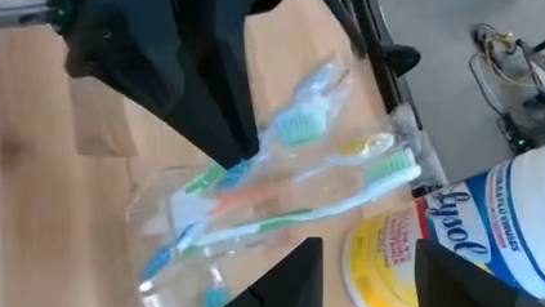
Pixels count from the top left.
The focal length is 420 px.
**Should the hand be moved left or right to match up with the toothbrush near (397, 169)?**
right

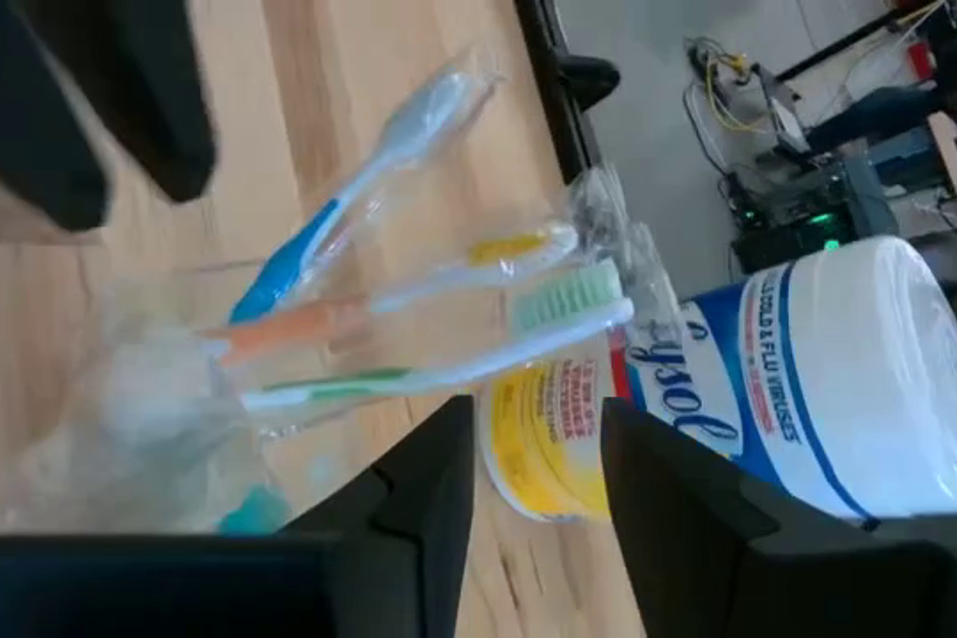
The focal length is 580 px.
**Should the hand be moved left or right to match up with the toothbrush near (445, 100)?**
left

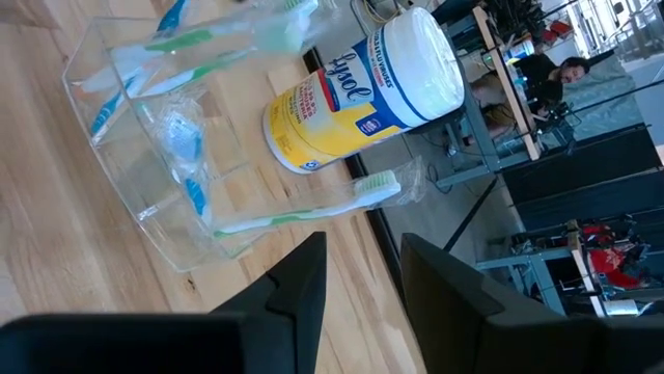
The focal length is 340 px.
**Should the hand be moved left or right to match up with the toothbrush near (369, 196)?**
right

